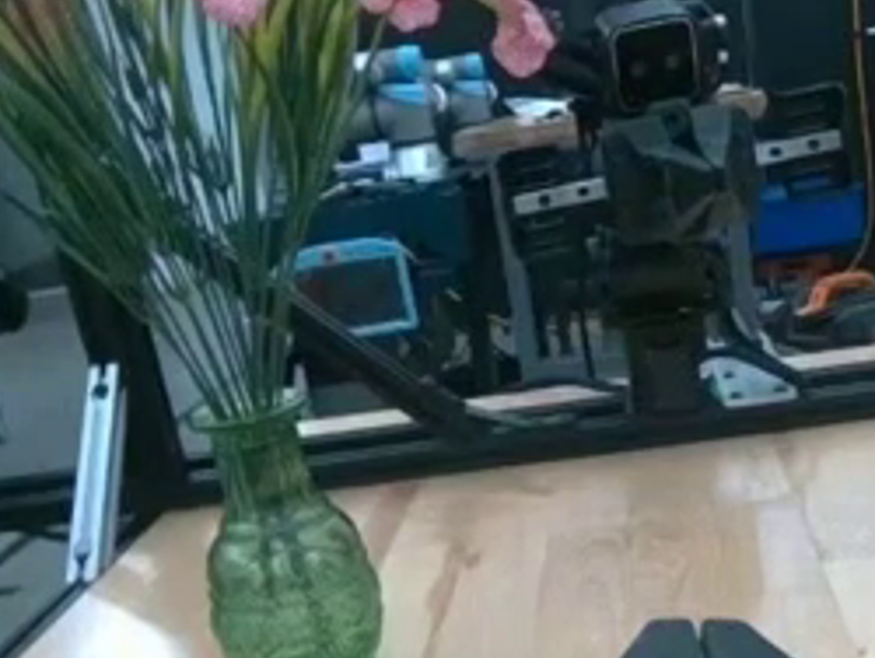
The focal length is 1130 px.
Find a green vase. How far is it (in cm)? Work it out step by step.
Pixel: (288, 565)
Endpoints: (207, 571), (368, 559)
Span in pixels = √((368 - 207)² + (571 - 559)²) = 161 px
True span ≈ 6.6 cm
Depth = focal length × true span / span in pixels = 1130 × 6.6 / 161 = 46.3 cm
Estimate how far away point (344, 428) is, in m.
0.836
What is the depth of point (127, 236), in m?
0.432
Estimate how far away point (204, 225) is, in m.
0.431
